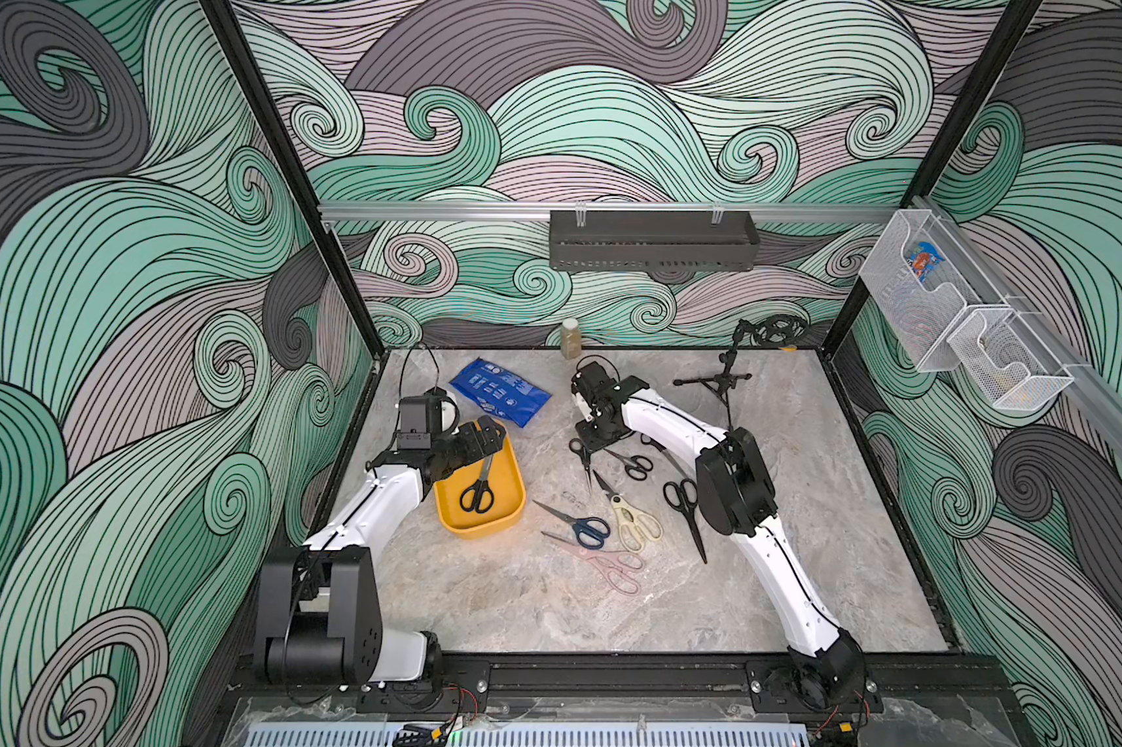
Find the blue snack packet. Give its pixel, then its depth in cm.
(501, 393), 110.6 cm
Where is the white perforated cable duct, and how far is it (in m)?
(277, 738), 0.705 m
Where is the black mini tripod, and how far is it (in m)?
(723, 381), 1.076 m
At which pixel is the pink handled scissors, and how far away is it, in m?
(619, 567), 0.871 m
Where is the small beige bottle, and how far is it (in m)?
(572, 337), 1.159 m
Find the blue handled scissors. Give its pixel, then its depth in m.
(590, 532), 0.911 m
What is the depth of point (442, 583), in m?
0.857
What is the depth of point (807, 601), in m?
0.651
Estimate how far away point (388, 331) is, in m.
1.240
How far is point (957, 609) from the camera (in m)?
0.856
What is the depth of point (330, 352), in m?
1.064
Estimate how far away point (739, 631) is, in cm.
80.5
